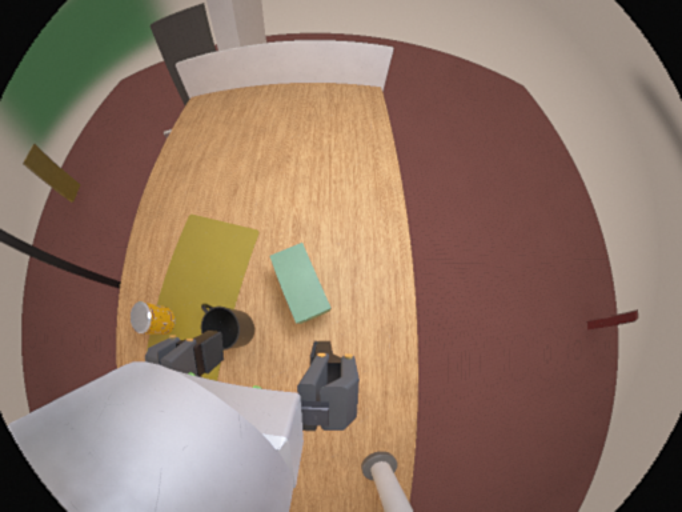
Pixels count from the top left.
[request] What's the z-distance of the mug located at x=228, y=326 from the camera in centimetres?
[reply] 49.1 cm.
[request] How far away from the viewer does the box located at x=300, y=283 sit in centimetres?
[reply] 44.3 cm.
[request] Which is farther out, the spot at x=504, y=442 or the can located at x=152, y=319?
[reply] The spot at x=504, y=442.
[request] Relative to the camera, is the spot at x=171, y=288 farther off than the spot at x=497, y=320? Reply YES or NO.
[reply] NO.
